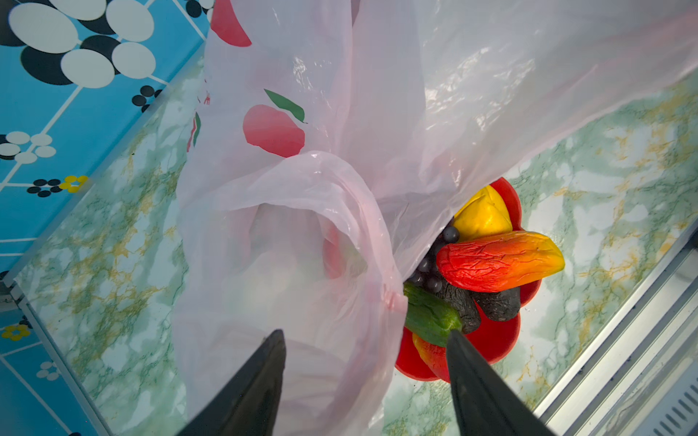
Question: Where does the long green fruit sit laterally compared with the fingertips?
Answer: Right: 68 millimeters

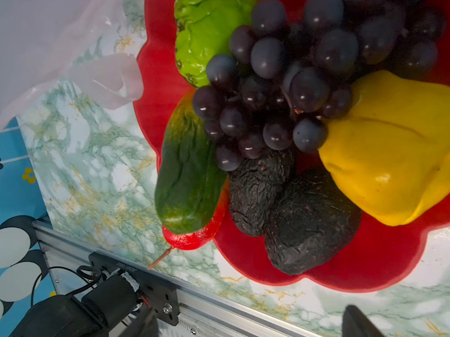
Question: Where does the yellow fruit seen at (399, 152) sit laterally compared with the fingertips?
Answer: Right: 68 millimeters

